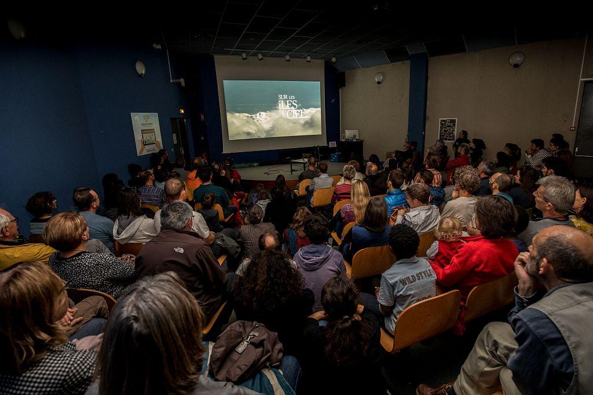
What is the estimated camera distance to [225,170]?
19.8 feet

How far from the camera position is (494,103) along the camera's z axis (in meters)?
7.91

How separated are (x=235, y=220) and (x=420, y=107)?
25.0 feet

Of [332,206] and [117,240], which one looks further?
[332,206]

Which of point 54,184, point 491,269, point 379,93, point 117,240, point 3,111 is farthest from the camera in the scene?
point 379,93

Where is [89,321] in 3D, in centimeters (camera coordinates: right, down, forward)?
(-116, 69, 165)

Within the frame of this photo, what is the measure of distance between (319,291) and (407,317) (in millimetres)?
635

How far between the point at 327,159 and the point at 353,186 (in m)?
8.84

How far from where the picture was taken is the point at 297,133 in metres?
11.7

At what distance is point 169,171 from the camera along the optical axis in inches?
231

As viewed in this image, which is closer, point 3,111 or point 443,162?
point 3,111

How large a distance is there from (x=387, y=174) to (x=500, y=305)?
3638mm

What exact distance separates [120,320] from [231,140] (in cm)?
1043

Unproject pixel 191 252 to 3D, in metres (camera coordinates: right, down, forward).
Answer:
(-0.72, 0.38, 2.04)

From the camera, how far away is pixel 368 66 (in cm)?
1092

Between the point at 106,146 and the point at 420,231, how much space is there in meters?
5.80

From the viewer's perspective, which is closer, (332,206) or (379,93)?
(332,206)

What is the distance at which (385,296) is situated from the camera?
79.7 inches

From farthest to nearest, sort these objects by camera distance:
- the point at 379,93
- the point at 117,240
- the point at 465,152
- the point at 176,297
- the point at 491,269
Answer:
the point at 379,93 > the point at 465,152 > the point at 117,240 > the point at 491,269 > the point at 176,297

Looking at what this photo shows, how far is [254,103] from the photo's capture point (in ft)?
35.2

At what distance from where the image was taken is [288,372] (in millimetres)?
1438

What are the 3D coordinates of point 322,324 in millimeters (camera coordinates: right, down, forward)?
(171, 827, 1918)

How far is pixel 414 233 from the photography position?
1.99m
